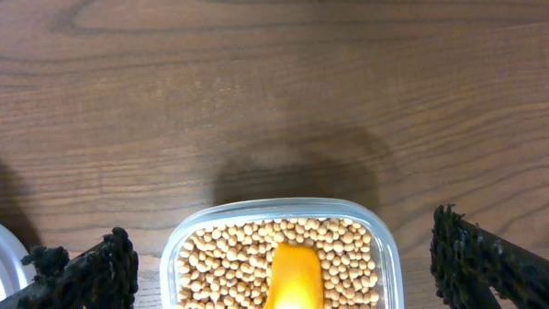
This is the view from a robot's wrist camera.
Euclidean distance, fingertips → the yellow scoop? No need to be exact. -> ~11 centimetres
